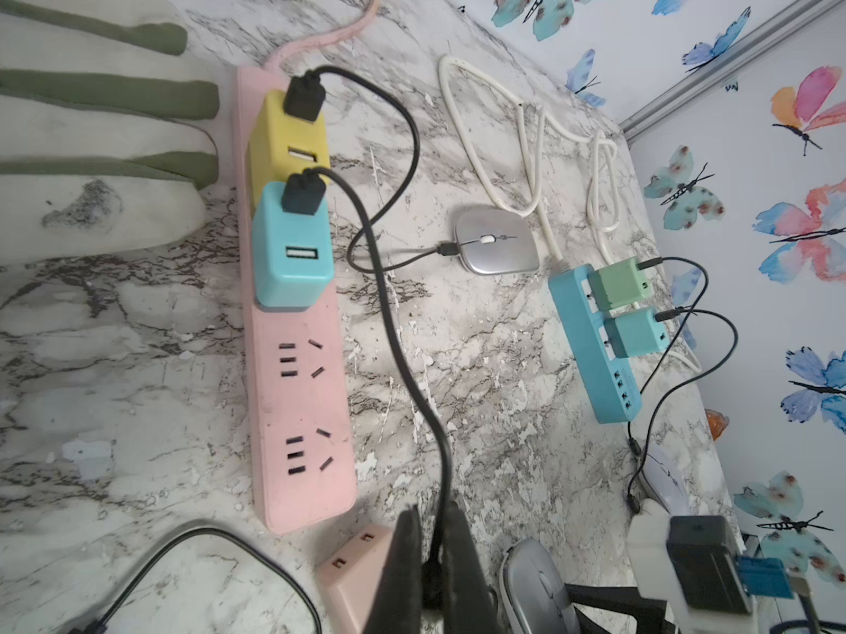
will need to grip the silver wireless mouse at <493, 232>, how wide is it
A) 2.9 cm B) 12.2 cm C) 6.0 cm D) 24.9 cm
C
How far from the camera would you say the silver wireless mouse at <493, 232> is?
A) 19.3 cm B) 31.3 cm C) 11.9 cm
B
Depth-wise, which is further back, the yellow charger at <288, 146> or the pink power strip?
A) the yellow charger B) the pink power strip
B
